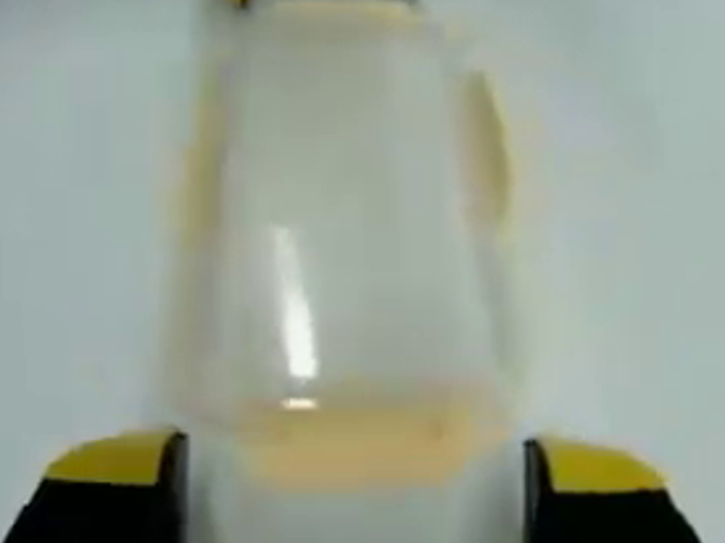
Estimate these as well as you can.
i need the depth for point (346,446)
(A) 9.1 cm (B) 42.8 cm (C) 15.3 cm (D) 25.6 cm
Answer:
(C)
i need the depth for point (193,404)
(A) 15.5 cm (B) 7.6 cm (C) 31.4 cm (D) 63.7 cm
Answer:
(A)
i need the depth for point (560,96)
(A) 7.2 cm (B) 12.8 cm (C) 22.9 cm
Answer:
(C)
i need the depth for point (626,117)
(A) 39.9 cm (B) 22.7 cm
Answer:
(B)
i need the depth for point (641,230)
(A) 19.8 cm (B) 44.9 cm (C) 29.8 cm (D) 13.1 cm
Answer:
(A)
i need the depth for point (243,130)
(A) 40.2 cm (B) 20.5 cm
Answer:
(B)
